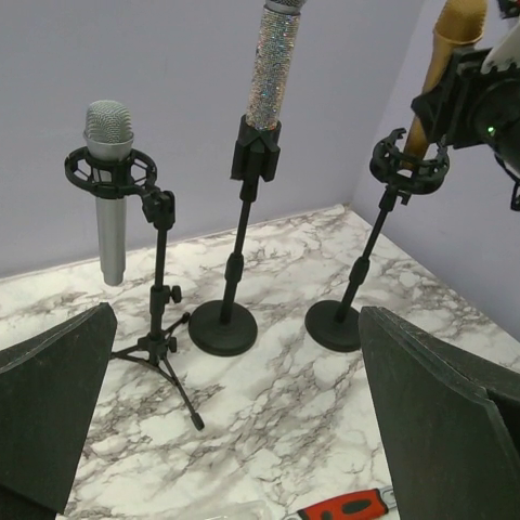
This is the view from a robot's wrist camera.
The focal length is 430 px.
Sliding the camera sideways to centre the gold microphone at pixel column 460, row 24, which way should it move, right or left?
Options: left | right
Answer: right
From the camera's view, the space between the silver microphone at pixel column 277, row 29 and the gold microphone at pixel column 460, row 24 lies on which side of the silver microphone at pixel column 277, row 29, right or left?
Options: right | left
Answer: right
